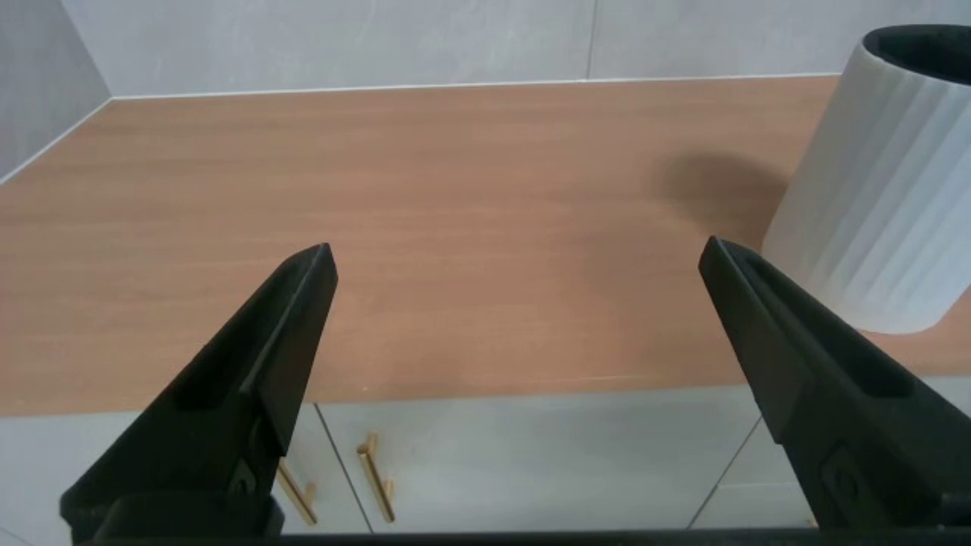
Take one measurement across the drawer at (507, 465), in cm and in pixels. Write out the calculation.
True span ≈ 34.3 cm
Opposite edges: (348, 473), (729, 456)
Span in the image = sqrt((729 - 348)^2 + (473 - 456)^2) = 381 px
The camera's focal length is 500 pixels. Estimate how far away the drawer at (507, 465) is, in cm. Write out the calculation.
Distance = focal length * true span / span in the image = 500 * 34.3 / 381 = 45.0 cm
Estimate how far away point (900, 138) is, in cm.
28.7
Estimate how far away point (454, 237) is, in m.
0.471
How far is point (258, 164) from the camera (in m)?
0.581
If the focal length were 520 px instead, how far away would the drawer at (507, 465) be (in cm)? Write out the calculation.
Distance = focal length * true span / span in the image = 520 * 34.3 / 381 = 46.8 cm
